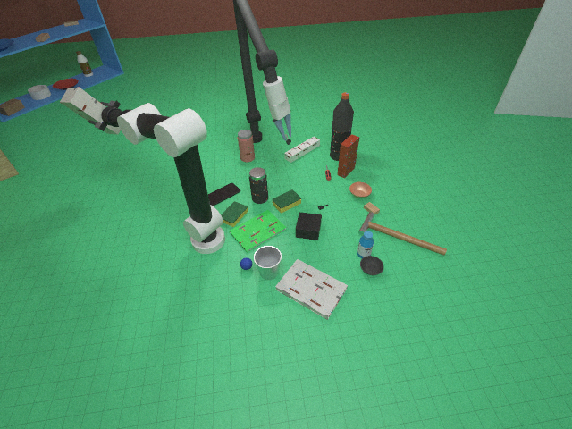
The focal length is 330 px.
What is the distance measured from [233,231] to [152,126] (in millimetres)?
490

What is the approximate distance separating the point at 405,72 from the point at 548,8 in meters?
0.853

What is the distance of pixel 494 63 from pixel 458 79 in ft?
1.395

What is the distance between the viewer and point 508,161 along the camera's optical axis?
1.547 metres

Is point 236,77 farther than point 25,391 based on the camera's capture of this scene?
Yes

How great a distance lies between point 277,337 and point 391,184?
0.835 metres

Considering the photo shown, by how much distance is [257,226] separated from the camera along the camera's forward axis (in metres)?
1.283

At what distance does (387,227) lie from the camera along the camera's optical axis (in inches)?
50.35

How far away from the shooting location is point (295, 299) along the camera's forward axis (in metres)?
1.065

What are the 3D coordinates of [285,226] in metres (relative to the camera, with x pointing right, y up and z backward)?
(-0.002, -0.046, -1.279)

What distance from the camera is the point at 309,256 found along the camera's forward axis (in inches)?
46.84

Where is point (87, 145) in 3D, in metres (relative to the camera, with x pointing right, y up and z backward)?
(-1.035, 0.360, -1.730)

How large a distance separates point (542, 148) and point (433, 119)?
1.707 feet

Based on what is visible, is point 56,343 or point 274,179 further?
point 274,179

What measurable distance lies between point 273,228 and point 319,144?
60.3 centimetres

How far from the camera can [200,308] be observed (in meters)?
1.058

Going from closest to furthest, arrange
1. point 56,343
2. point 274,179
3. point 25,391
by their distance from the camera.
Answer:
point 25,391
point 56,343
point 274,179

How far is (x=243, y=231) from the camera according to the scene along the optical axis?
4.163 feet

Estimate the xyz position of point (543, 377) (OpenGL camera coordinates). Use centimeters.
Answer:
(69.0, -43.7, -89.0)

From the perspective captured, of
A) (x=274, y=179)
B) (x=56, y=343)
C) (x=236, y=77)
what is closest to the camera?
(x=56, y=343)

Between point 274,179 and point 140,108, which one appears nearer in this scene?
point 140,108

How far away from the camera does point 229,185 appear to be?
146.4cm

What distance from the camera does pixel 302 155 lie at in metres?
1.613
